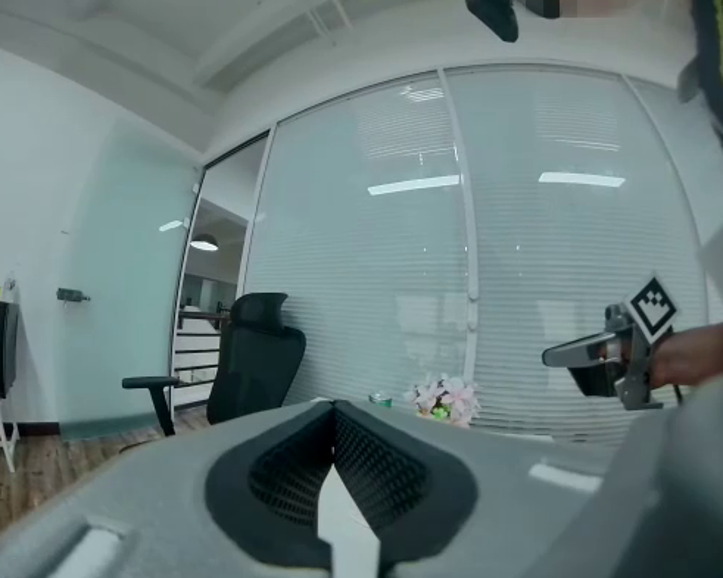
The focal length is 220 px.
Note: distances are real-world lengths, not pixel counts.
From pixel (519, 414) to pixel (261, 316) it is 1021 mm.
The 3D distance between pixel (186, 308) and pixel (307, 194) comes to 1510 mm.
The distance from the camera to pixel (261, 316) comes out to 863 mm.
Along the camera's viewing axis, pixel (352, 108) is 1072 mm out.
